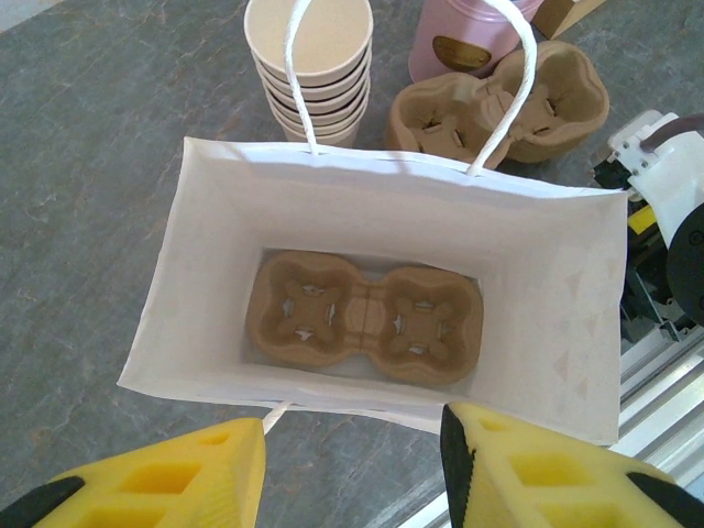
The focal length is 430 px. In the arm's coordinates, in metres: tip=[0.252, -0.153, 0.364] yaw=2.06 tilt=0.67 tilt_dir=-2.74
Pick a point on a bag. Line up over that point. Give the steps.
Bag: at (541, 244)
Spot straight below the gripper: (334, 374)
Gap right in the picture ≈ 0.122 m
Gap up in the picture ≈ 0.079 m
Picture right, in the arm's axes = (cos(yaw), sin(yaw)) = (cos(2.06), sin(2.06)) = (-0.470, 0.883)
Picture up, in the arm's axes = (-sin(yaw), cos(yaw)) = (-0.883, -0.470)
Move = gap right × picture right + gap up × picture up = 0.122 × (-0.470, 0.883) + 0.079 × (-0.883, -0.470) = (-0.127, 0.071) m
Target = tip + move = (0.252, -0.153) + (-0.127, 0.071) = (0.125, -0.082) m
Distance to move = √((-0.127)² + 0.071²) = 0.145 m
Lined up before moving (within 0.02 m)? 0.145 ≥ 0.02, so no
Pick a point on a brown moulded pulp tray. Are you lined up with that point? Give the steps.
Brown moulded pulp tray: at (316, 314)
Spot straight below the gripper: (334, 374)
Gap right in the picture ≈ -0.018 m
Gap up in the picture ≈ 0.060 m
Picture right, in the arm's axes = (cos(yaw), sin(yaw)) = (cos(2.06), sin(2.06)) = (-0.470, 0.883)
Picture up, in the arm's axes = (-sin(yaw), cos(yaw)) = (-0.883, -0.470)
Move = gap right × picture right + gap up × picture up = -0.018 × (-0.470, 0.883) + 0.060 × (-0.883, -0.470) = (-0.045, -0.044) m
Target = tip + move = (0.252, -0.153) + (-0.045, -0.044) = (0.207, -0.197) m
Distance to move = √((-0.045)² + (-0.044)²) = 0.063 m
Lined up (within 0.02 m)? 0.063 ≥ 0.02, so no
